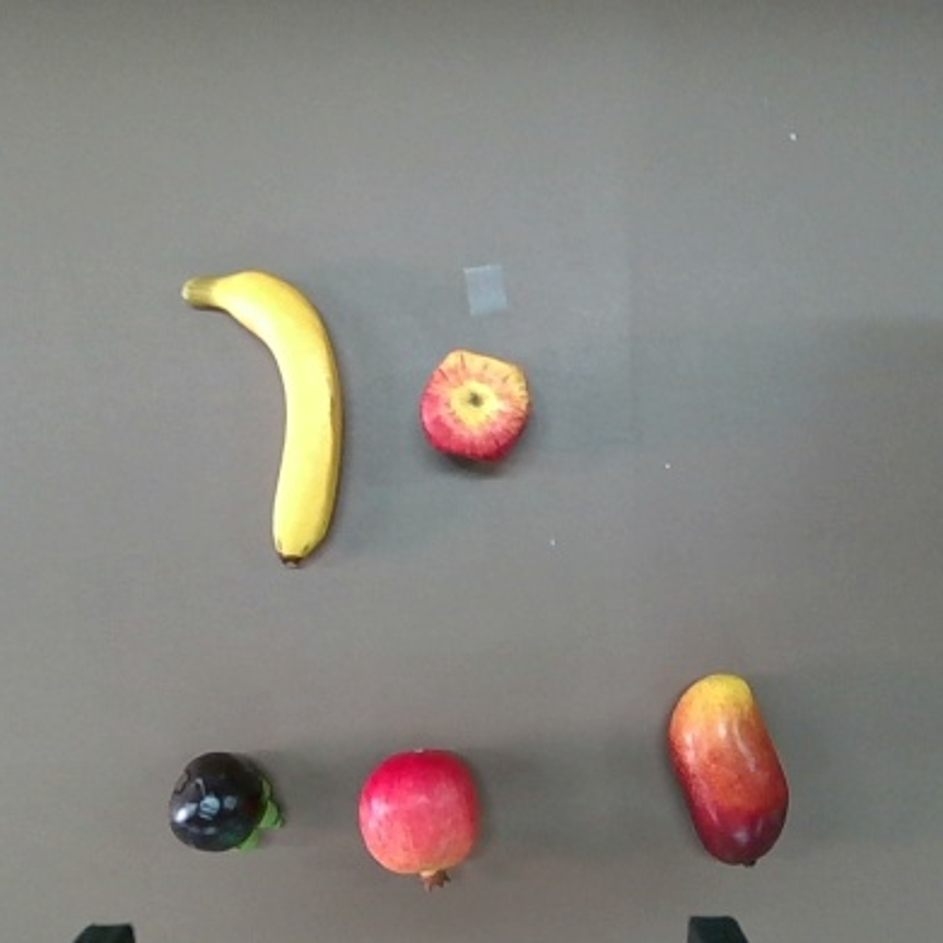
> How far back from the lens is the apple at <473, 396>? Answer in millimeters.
545 millimeters
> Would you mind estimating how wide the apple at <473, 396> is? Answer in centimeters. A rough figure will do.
6 centimeters
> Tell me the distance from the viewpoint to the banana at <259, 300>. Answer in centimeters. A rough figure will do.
58 centimeters
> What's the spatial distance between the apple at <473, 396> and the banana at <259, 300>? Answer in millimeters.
151 millimeters
